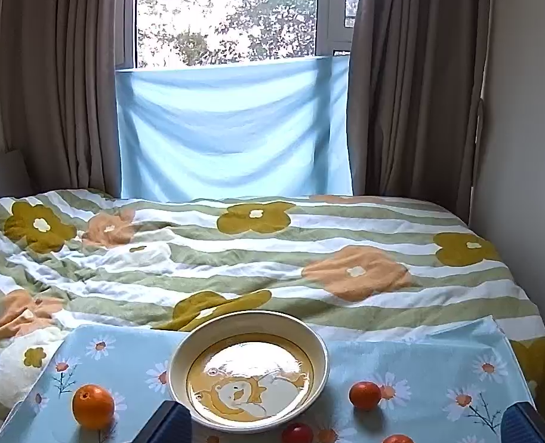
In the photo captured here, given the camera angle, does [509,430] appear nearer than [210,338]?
Yes

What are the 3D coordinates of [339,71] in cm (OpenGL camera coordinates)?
(26.8, 68.3, -154.1)

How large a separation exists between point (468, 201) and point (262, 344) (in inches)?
51.95

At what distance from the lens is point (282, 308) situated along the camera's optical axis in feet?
2.673

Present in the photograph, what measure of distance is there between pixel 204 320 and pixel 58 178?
1272 millimetres

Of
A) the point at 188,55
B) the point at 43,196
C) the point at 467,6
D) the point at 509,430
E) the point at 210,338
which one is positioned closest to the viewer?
the point at 509,430

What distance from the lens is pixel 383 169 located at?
1558 mm

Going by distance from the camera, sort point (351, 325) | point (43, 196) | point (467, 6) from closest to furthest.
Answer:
point (351, 325), point (467, 6), point (43, 196)

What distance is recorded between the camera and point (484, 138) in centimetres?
130.7

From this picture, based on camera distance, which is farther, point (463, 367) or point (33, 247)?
point (33, 247)

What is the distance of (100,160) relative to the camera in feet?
5.373

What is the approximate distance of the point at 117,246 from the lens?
48.59 inches

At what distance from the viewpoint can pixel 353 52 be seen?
1369 mm

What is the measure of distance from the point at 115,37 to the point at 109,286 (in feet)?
3.866

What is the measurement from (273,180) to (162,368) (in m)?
1.342

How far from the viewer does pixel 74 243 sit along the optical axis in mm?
1243

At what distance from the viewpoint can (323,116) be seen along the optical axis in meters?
1.625

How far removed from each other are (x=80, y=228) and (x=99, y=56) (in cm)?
76.6

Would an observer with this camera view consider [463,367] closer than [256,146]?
Yes

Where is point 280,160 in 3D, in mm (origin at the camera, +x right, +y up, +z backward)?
(32, 286, -1704)

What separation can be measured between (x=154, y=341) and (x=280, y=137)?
1304mm

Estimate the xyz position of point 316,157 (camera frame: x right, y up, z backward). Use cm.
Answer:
(19.7, 30.0, -170.1)

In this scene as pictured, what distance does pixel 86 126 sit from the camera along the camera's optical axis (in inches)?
59.95
